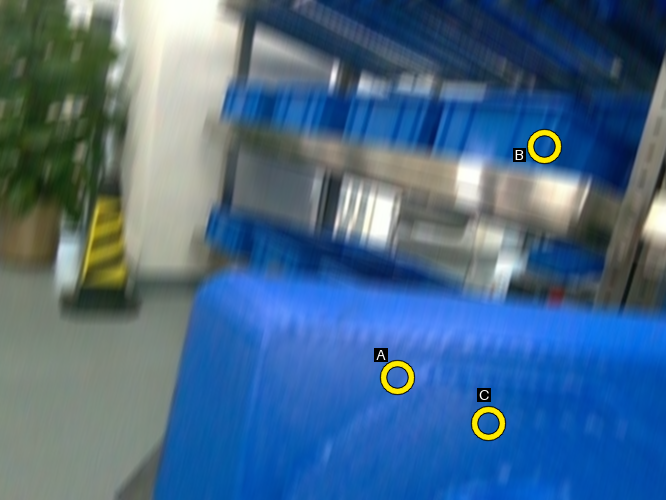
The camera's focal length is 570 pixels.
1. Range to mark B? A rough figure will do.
118cm
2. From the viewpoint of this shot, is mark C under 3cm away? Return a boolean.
false
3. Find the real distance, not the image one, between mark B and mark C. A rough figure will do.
122cm
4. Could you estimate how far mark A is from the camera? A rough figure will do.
7cm
